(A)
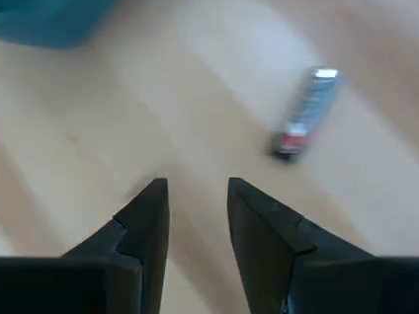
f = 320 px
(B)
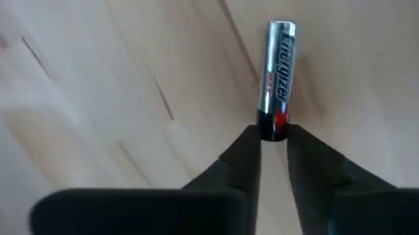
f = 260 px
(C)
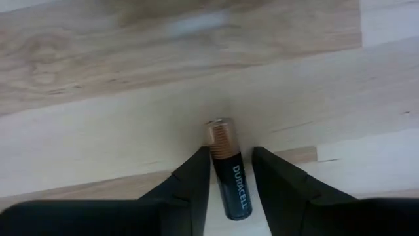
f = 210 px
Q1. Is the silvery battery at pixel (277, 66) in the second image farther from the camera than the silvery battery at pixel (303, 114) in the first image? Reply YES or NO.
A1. NO

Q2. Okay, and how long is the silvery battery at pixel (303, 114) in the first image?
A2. 2.0 in

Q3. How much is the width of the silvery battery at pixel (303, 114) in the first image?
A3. 0.6 in

